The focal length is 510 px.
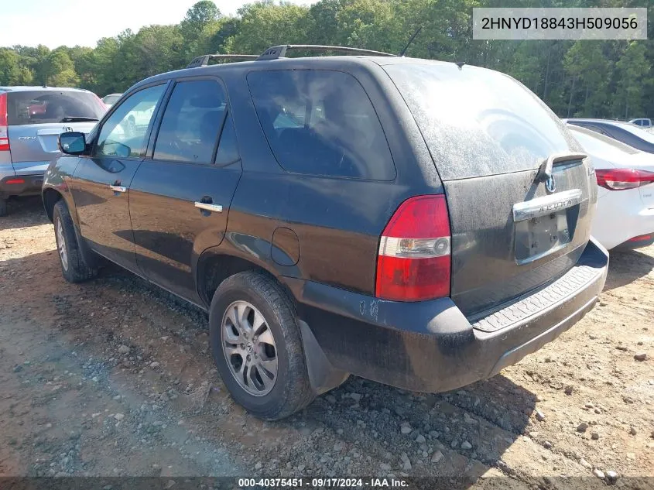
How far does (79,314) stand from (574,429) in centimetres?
378

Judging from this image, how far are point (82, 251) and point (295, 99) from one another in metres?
3.07

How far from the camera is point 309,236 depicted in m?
2.32

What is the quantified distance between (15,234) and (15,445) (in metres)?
5.27

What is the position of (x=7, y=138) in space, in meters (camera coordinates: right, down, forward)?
(-4.49, -1.50, 7.20)

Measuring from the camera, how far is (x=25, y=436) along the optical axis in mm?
2750

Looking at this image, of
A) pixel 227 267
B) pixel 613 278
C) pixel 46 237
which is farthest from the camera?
pixel 46 237

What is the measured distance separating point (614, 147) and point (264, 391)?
4.37 meters

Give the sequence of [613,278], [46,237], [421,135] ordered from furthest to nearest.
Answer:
1. [46,237]
2. [613,278]
3. [421,135]

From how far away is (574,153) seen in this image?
110 inches

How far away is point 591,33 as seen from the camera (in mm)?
39031

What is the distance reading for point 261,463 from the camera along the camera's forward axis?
2.51m

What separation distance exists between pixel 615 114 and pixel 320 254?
46517 millimetres

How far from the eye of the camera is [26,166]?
7.31 metres

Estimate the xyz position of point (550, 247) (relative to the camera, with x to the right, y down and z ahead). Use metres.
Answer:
(1.14, 0.01, 2.60)

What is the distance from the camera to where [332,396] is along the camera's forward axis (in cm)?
303

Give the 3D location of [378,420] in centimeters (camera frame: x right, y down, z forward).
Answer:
(28, 96, 280)

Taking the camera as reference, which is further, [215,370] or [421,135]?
[215,370]

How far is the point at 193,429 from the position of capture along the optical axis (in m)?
2.77

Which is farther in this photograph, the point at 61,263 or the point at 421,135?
the point at 61,263

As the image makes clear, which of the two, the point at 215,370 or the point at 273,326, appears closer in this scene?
the point at 273,326

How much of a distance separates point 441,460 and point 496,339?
29.2 inches

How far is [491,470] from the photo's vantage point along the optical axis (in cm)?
243
